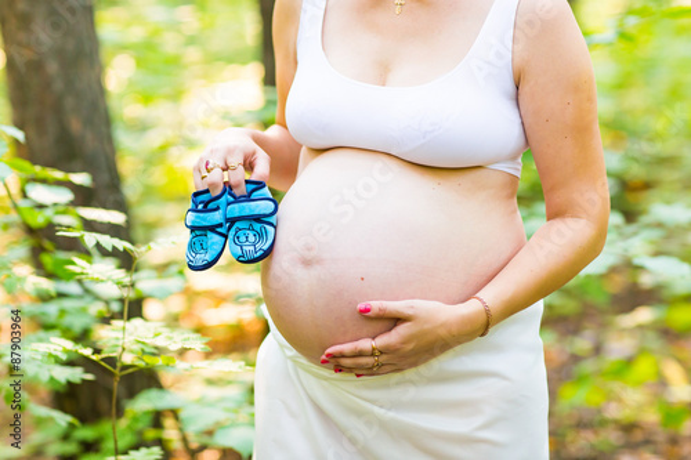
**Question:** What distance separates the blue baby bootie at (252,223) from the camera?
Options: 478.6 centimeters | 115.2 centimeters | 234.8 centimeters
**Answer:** 115.2 centimeters

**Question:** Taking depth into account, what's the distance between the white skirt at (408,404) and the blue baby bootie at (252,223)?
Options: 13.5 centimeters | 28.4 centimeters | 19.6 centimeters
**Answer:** 28.4 centimeters

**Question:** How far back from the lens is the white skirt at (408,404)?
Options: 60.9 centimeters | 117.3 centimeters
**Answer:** 117.3 centimeters

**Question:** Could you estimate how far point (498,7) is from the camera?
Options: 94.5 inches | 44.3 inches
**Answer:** 44.3 inches

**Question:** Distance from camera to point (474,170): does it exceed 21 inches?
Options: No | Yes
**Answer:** Yes

